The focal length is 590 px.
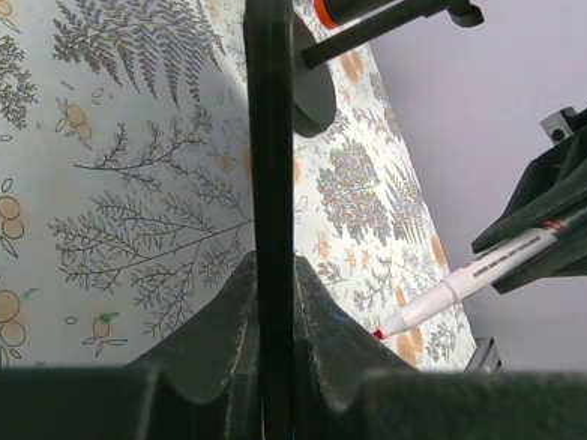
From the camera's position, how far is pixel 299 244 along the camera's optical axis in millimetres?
400

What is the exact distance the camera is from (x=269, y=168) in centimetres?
8.1

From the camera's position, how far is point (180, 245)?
11.50 inches

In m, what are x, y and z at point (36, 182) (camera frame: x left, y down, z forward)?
(0.100, -0.015, 0.227)

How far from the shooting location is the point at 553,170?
25.7 centimetres

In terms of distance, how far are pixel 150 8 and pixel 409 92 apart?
49.0 cm

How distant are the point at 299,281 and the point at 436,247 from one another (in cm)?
59.7

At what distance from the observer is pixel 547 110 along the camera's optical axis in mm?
697

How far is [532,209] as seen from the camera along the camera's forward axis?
215mm

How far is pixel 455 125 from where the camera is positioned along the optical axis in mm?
744

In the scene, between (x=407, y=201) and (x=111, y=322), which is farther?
(x=407, y=201)

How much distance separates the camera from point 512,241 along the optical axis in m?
0.215

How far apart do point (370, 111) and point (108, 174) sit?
42.4 cm

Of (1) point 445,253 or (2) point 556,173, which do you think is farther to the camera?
(1) point 445,253

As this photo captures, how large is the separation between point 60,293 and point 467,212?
613 mm

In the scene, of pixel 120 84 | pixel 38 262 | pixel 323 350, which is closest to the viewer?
pixel 323 350

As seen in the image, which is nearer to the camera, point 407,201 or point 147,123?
point 147,123

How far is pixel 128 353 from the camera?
24.2cm

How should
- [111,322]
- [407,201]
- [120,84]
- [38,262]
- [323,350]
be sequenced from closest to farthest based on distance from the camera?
1. [323,350]
2. [38,262]
3. [111,322]
4. [120,84]
5. [407,201]

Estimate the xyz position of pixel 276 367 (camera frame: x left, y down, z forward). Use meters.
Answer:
(0.003, 0.024, 0.099)

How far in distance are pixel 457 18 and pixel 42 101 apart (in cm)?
30.8

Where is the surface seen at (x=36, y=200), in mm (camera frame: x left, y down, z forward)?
(99, -8, 224)

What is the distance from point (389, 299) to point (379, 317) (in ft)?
0.123
